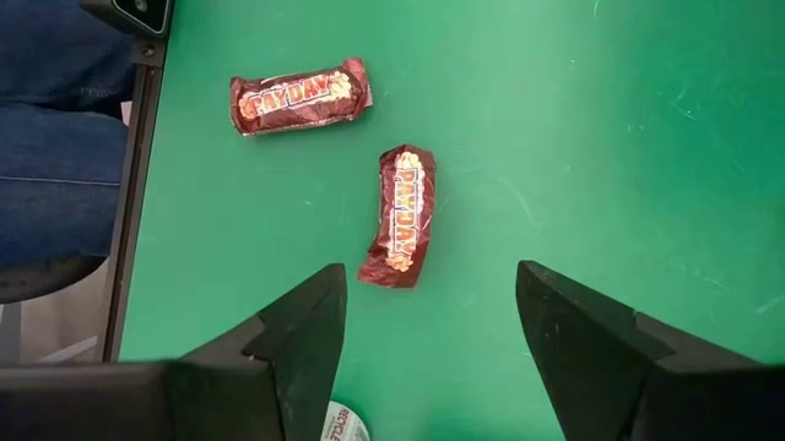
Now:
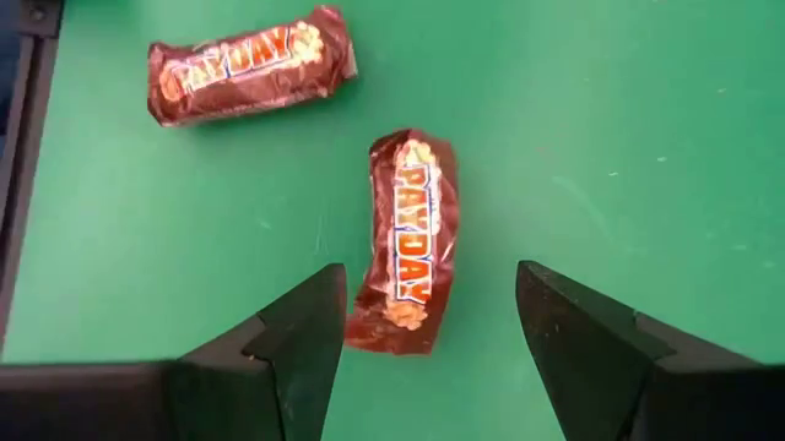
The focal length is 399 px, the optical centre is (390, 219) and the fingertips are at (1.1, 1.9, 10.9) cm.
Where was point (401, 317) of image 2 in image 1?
[396, 263]
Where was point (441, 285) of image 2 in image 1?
[422, 244]
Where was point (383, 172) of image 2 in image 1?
[388, 172]
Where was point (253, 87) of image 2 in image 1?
[304, 112]
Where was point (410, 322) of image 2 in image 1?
[402, 266]
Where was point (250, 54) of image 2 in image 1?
[303, 91]
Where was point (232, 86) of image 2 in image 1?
[290, 111]
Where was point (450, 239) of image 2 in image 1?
[428, 216]
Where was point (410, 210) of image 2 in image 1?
[404, 197]
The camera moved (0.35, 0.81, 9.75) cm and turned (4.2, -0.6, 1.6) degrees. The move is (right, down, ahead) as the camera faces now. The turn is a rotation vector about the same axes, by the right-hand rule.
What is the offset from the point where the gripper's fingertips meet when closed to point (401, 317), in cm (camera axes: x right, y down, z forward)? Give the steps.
In image 1: (396, 263)
Lens distortion: small
With the camera's turn undone = (396, 263) rotated by (-4.2, 0.6, -1.6) degrees = (402, 293)
Parallax in y = 293 − 317 = -24 px
Pixels from centre = 293 − 219 = 74 px
Depth = (focal length × move down − pixels from centre × move ahead) ÷ parallax = (399 × 0.81 − 74 × 9.75) ÷ (-24) = (323.19 − 721.5) ÷ (-24) = -398.31 ÷ (-24) = 16.6 cm
Right of the camera = (x − centre x) × depth ÷ focal length = (401 − 390) × 16.6 ÷ 399 = 0.5 cm
Down from the camera = (y − centre y) × depth ÷ focal length = (317 − 219) × 16.6 ÷ 399 = 4.1 cm
From the fingertips = (right, down, depth) − fingertips = (0.5, 4.1, 16.6) − (1.1, 1.9, 10.9) = (-0.6, 2.2, 5.7) cm
Between the fingers? no
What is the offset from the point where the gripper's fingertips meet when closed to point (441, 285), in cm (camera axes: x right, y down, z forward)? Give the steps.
In image 1: (422, 244)
Lens distortion: small, but the shift is too small to rely on once the turn is undone
Estimated depth ≈ 15.9 cm
Right of the camera = (x − centre x) × depth ÷ focal length = (441 − 390) × 15.9 ÷ 399 = 2.0 cm
Down from the camera = (y − centre y) × depth ÷ focal length = (285 − 219) × 15.9 ÷ 399 = 2.6 cm
From the fingertips = (right, down, depth) − fingertips = (2.0, 2.6, 15.9) − (1.1, 1.9, 10.9) = (0.9, 0.7, 5.0) cm
Between the fingers? no
